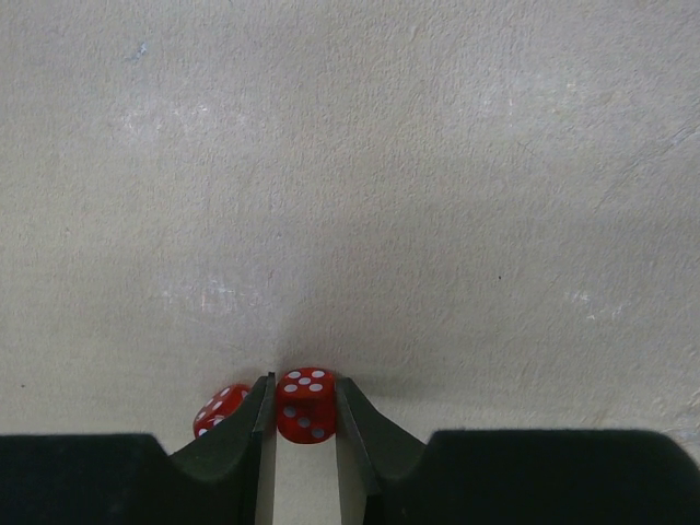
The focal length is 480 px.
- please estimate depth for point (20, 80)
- Estimated at 133 mm.
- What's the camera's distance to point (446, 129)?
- 130 mm, roughly.
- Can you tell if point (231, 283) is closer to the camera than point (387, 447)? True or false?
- false
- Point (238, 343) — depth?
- Roughly 154 mm from the viewpoint.
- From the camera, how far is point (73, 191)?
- The depth is 143 mm.
